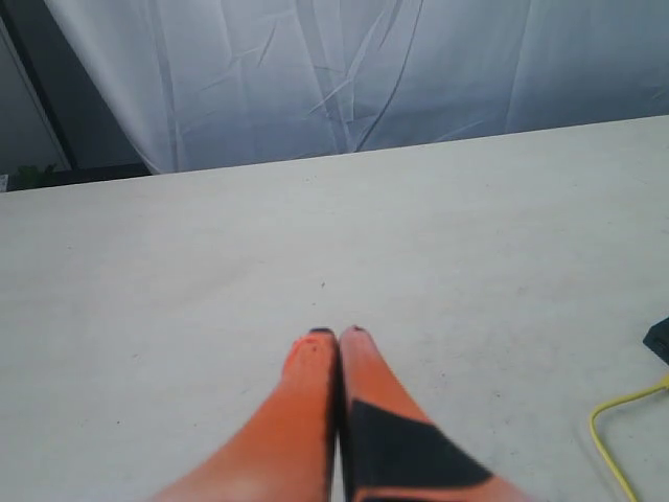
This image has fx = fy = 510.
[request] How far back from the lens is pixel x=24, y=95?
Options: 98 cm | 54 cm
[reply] 98 cm
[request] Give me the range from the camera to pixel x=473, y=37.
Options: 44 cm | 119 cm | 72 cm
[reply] 72 cm
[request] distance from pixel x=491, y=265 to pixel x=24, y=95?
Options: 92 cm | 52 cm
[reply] 92 cm
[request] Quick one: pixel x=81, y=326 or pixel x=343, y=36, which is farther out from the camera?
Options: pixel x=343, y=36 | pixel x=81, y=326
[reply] pixel x=343, y=36
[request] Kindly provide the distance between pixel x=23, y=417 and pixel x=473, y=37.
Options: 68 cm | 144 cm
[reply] 68 cm
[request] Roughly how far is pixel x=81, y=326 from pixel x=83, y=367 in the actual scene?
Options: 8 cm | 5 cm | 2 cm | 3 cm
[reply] 5 cm
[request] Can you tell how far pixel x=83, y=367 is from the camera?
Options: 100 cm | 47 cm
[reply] 47 cm
